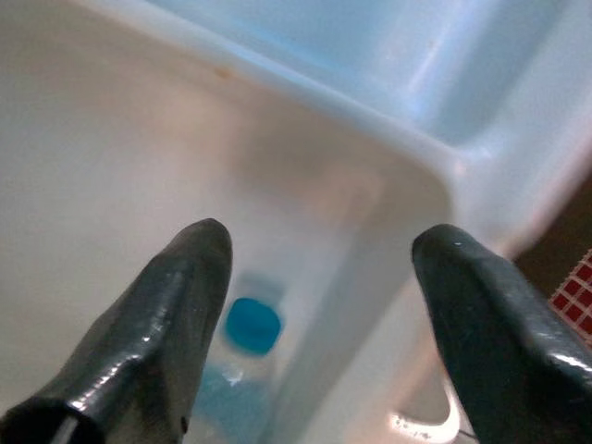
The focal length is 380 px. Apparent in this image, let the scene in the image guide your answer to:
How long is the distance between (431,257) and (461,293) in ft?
0.05

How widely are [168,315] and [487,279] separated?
57 mm

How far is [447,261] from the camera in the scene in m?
0.08

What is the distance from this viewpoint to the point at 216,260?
0.09 meters

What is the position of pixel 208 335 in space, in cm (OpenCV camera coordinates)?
(-1.9, 2.5, 8.0)

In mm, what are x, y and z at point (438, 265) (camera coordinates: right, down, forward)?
(33, 11, 85)

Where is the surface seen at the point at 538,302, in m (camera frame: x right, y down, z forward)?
(0.043, 0.014, 0.065)

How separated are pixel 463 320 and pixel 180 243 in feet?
0.20

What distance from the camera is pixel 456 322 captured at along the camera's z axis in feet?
0.25

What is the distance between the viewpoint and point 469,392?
0.07 metres

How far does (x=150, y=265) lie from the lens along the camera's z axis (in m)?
0.07

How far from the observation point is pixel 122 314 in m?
0.06

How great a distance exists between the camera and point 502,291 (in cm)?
6.6

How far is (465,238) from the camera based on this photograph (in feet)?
0.28

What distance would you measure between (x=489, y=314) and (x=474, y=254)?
1.4 cm

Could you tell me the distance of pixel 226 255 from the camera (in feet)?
0.31

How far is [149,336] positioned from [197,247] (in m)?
0.03
